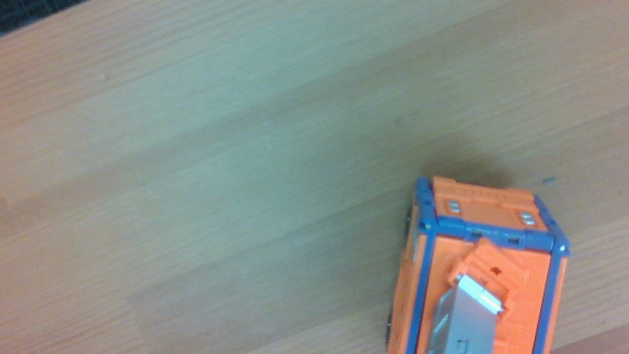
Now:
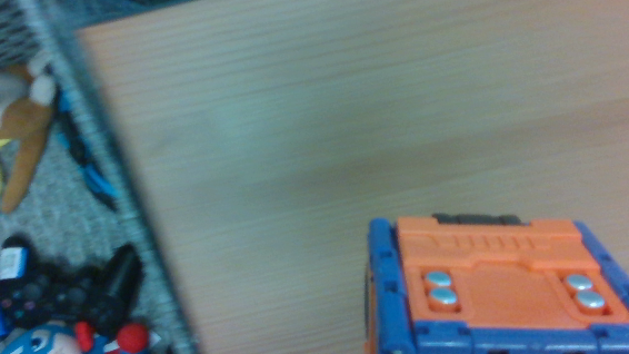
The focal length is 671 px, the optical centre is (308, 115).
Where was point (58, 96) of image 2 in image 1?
out of view
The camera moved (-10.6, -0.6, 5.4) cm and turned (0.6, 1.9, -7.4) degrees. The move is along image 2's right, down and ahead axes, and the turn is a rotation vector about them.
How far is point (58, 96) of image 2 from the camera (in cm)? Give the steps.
Match in image 1: out of view, so can't triangulate
Depth ≈ 48.4 cm
